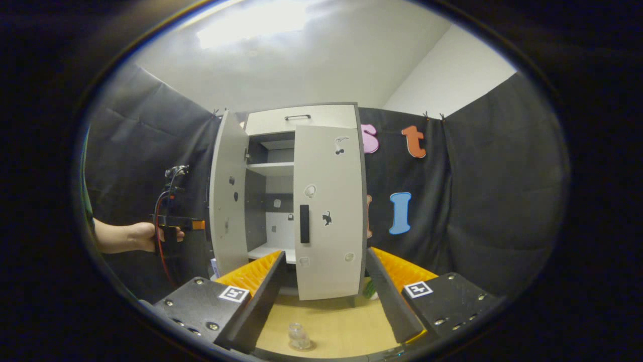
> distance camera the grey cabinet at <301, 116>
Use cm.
The depth is 71.9cm.
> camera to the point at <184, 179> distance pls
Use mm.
It's about 687mm away.
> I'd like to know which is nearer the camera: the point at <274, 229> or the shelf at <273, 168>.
It's the shelf at <273, 168>.
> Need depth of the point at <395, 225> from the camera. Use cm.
Somewhere near 93.5cm.
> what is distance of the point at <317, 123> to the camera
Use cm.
Maybe 70.7cm.
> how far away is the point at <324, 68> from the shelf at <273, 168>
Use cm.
About 177.9cm apart.
